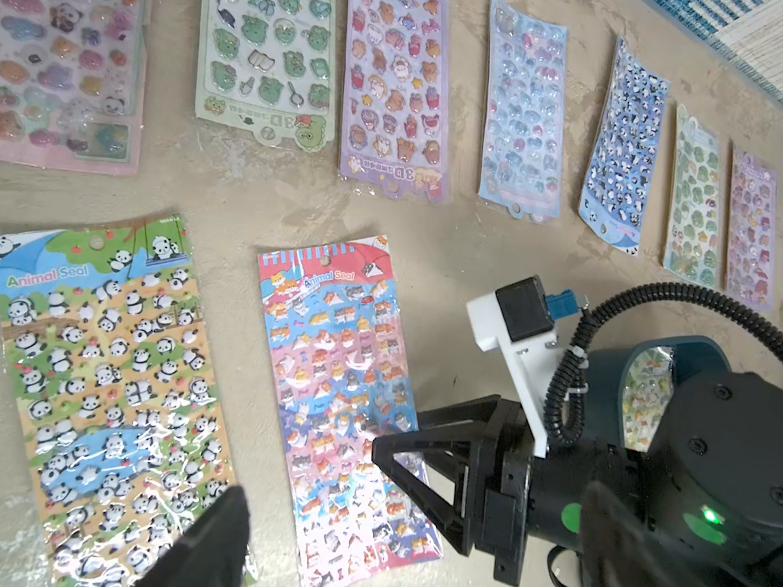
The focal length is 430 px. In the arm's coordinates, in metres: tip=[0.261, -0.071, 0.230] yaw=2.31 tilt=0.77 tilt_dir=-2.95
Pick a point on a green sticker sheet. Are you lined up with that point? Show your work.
Green sticker sheet: at (266, 59)
Where the gripper would land if lowered vertically: (270, 394)
Gap right in the picture: about -0.016 m
Gap up in the picture: about 0.220 m
Picture right, in the arm's axes = (cos(yaw), sin(yaw)) = (cos(2.31), sin(2.31)) = (-0.674, 0.739)
Picture up, in the arm's axes = (-sin(yaw), cos(yaw)) = (-0.739, -0.674)
Move = gap right * picture right + gap up * picture up = -0.016 * (-0.674, 0.739) + 0.220 * (-0.739, -0.674) = (-0.152, -0.160) m
Goal = tip + move = (0.261, -0.071) + (-0.152, -0.160) = (0.109, -0.231) m
Length of the move = sqrt((-0.152)^2 + (-0.160)^2) = 0.221 m
Lined up (within 0.02 m)? 0.221 >= 0.02, so no
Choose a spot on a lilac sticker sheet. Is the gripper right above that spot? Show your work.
Lilac sticker sheet: at (397, 52)
Where the gripper would land if lowered vertically: (270, 394)
Gap right in the picture: about 0.087 m
Gap up in the picture: about 0.257 m
Picture right, in the arm's axes = (cos(yaw), sin(yaw)) = (cos(2.31), sin(2.31)) = (-0.674, 0.739)
Picture up, in the arm's axes = (-sin(yaw), cos(yaw)) = (-0.739, -0.674)
Move = gap right * picture right + gap up * picture up = 0.087 * (-0.674, 0.739) + 0.257 * (-0.739, -0.674) = (-0.249, -0.109) m
Goal = tip + move = (0.261, -0.071) + (-0.249, -0.109) = (0.012, -0.180) m
Length of the move = sqrt((-0.249)^2 + (-0.109)^2) = 0.272 m
Lined up (within 0.02 m)? 0.272 >= 0.02, so no
